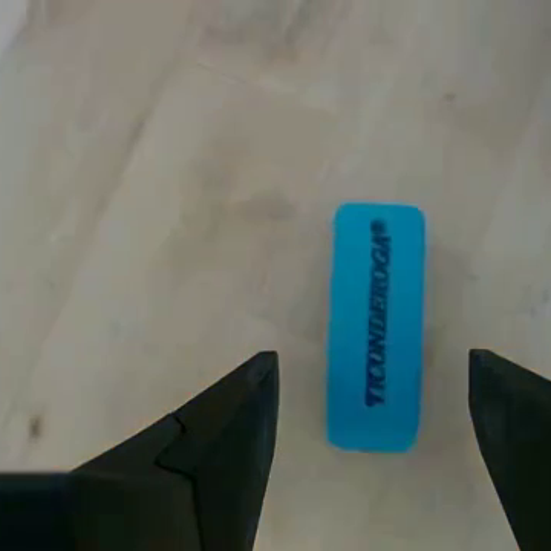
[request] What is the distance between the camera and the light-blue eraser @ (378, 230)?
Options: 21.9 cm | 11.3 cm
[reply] 11.3 cm
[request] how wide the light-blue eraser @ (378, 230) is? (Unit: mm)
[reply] 20 mm.
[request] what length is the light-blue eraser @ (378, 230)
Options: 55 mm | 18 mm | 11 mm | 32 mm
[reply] 55 mm
